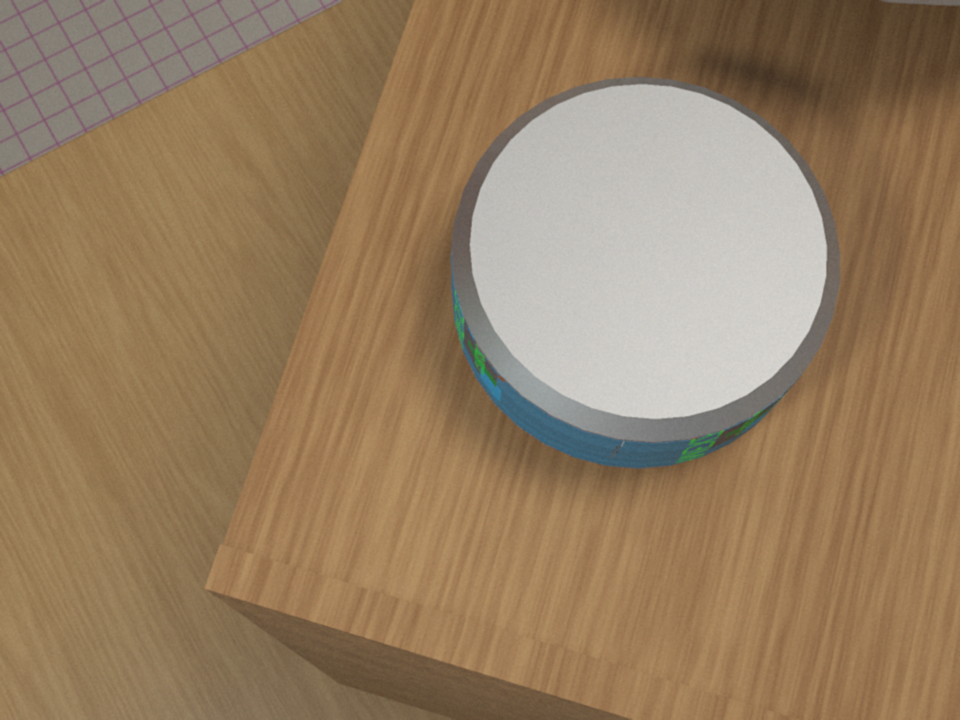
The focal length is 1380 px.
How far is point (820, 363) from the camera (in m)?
0.328
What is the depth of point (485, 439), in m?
0.321
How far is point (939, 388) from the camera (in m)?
0.327
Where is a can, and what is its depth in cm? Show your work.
Position in the image: (641, 271)
Endpoints: (645, 77), (645, 467)
Apparent size = 467 - 77 = 390 px
Physical size ≈ 8.7 cm
Depth = focal length × physical size / apparent size = 1380 × 8.7 / 390 = 30.8 cm
